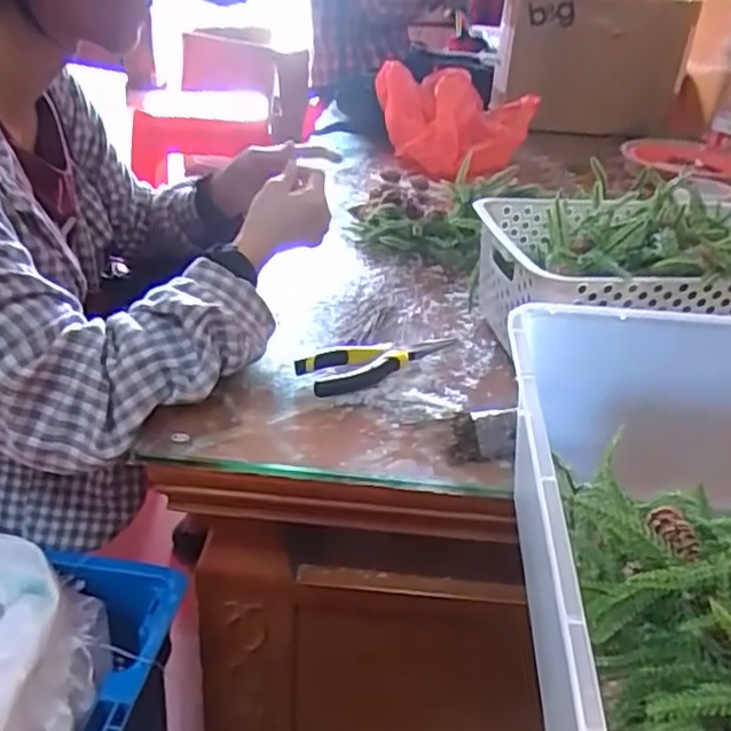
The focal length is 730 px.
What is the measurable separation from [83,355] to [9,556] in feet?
0.772

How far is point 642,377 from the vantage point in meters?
0.496

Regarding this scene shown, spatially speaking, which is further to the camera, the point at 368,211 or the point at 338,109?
the point at 338,109

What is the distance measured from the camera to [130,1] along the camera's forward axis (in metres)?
0.688

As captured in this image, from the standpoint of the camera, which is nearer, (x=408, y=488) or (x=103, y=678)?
(x=408, y=488)

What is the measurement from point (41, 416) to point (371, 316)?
13.18 inches

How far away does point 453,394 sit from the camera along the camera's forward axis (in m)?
0.647

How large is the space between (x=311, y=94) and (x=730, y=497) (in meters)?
2.178

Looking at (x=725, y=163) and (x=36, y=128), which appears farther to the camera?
(x=725, y=163)

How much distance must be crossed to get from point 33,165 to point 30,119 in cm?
7.3

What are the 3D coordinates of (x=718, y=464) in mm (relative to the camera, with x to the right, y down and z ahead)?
(251, 70, 521)

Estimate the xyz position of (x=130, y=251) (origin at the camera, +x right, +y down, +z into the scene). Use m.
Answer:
(-0.307, -0.149, 0.959)

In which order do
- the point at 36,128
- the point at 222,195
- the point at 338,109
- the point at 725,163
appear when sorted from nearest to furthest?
1. the point at 36,128
2. the point at 222,195
3. the point at 725,163
4. the point at 338,109

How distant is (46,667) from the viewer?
61.0cm

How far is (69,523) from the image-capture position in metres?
0.810

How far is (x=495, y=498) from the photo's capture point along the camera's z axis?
21.34 inches

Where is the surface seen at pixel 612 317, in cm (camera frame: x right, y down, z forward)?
(15.7, -3.0, 46.7)

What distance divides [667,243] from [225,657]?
553 millimetres

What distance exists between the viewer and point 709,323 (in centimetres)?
46.4

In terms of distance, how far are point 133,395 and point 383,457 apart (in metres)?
0.203

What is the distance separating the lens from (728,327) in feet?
1.519

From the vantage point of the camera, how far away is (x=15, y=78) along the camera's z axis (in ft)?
2.260

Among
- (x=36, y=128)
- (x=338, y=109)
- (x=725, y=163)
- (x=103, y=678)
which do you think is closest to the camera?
(x=103, y=678)
